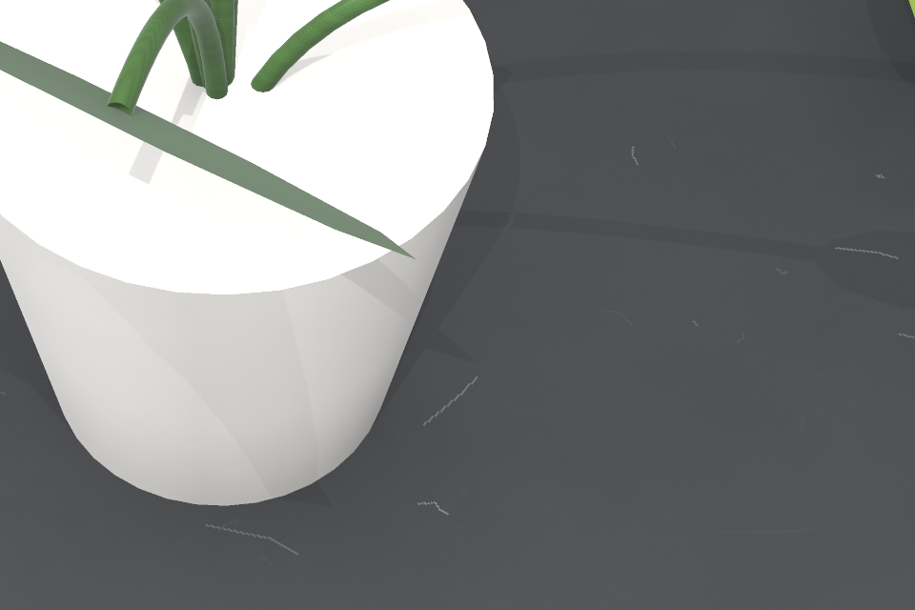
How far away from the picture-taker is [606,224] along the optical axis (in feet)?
1.769

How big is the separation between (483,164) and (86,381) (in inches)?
5.13

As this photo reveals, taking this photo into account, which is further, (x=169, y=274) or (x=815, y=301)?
(x=815, y=301)

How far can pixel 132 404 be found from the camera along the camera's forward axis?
451 mm

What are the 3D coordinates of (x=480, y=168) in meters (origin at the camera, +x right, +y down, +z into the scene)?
(0.005, -0.031, 0.546)

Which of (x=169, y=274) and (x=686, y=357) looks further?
(x=686, y=357)

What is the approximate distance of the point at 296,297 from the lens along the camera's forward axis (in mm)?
412

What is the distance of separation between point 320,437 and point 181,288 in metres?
0.074

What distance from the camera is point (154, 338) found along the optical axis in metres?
0.423

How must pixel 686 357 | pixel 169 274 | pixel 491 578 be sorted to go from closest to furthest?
pixel 169 274, pixel 491 578, pixel 686 357

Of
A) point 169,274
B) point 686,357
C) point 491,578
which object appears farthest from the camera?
point 686,357

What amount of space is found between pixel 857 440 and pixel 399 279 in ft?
0.420

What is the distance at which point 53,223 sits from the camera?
1.353 feet

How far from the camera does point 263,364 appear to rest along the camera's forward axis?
1.416 ft

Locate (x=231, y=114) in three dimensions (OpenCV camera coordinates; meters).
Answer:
(-0.041, -0.034, 0.431)

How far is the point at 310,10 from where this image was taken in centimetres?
44.8

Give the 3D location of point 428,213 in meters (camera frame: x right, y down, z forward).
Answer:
(-0.005, -0.016, 0.420)

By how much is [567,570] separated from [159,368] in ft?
0.330

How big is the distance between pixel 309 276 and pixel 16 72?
7.9 centimetres

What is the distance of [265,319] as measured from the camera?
16.38 inches

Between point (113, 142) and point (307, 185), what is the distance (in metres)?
0.036

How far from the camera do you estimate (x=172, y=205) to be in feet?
1.367
